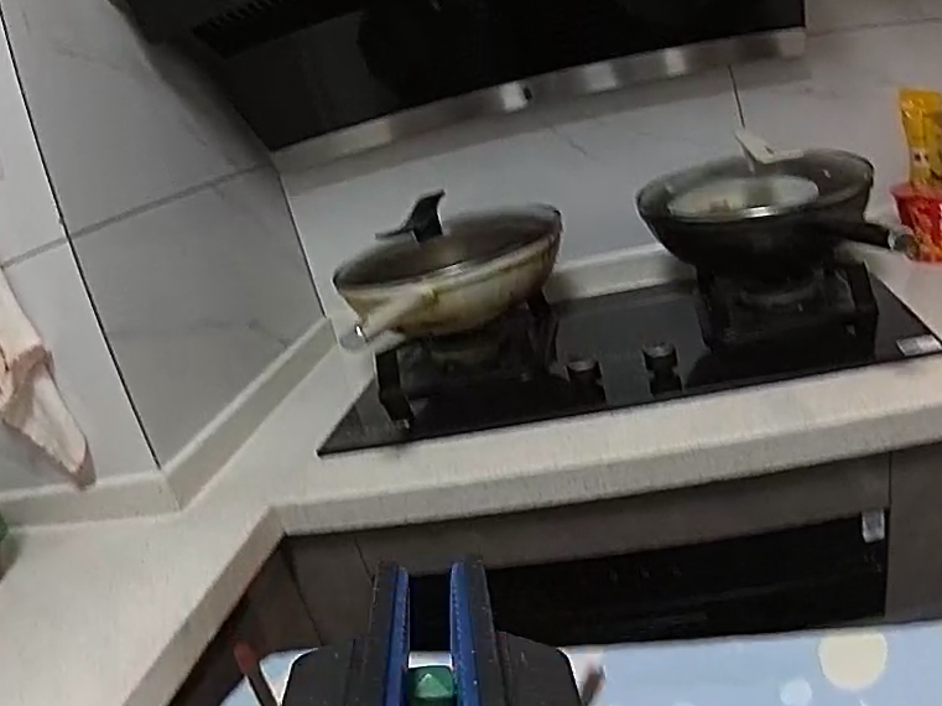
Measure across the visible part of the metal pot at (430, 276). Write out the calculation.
True size ≈ 30.8 cm
Edge pixels: (333, 280), (559, 244)
Size in the image = √((559 - 333)² + (280 - 244)²) = 229 px
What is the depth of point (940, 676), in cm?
42.4
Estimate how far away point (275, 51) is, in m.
1.056
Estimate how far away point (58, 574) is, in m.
0.831
